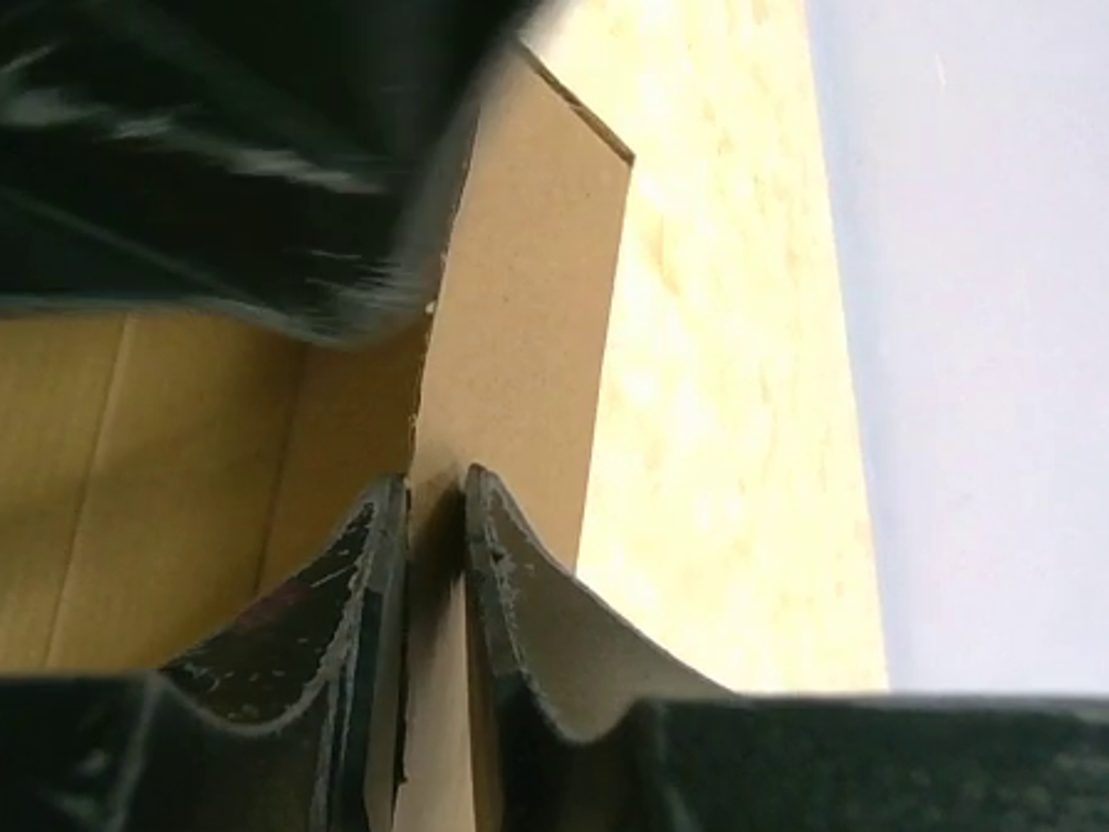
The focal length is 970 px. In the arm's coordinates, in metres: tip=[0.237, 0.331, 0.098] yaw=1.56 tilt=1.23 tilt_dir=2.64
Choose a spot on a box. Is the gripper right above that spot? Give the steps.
Box: pixel (23, 494)
Going straight down, the gripper lands at: (435, 491)
Error right in the picture ≈ -0.017 m
Error up in the picture ≈ -0.002 m
Picture right, in the arm's axes = (cos(yaw), sin(yaw)) = (cos(1.56), sin(1.56)) = (0.011, 1.000)
Picture up, in the arm's axes = (-sin(yaw), cos(yaw)) = (-1.000, 0.011)
Move = error right · picture right + error up · picture up = -0.017 · (0.011, 1.000) + (-0.002) · (-1.000, 0.011) = (0.002, -0.017) m
Goal = tip + move = (0.237, 0.331) + (0.002, -0.017) = (0.239, 0.314) m
Length of the move = √(0.002² + (-0.017)²) = 0.017 m
Lined up (within 0.02 m)? 0.017 < 0.02, so yes
